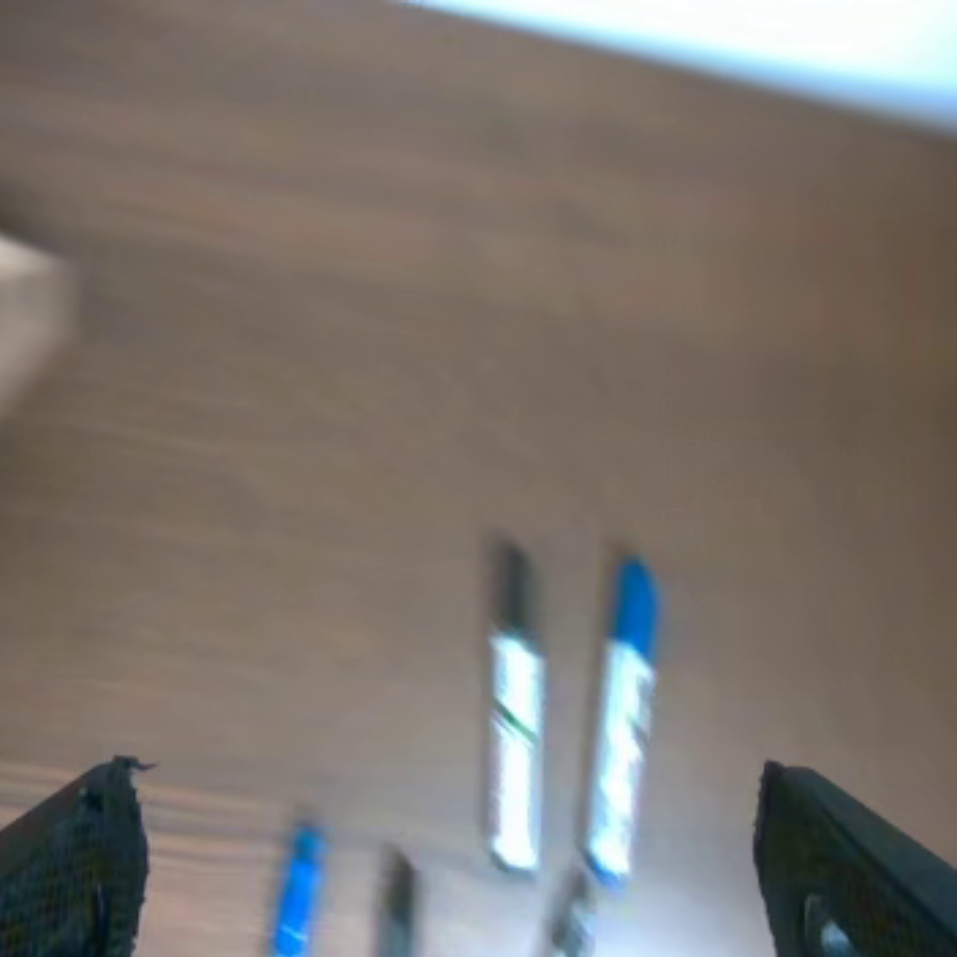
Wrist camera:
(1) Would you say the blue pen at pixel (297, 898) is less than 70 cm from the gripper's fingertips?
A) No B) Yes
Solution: B
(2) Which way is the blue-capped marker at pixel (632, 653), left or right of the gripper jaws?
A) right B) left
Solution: A
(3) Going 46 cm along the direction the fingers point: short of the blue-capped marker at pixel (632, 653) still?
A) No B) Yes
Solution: A
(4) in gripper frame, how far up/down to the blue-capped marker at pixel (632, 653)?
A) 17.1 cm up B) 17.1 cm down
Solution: B
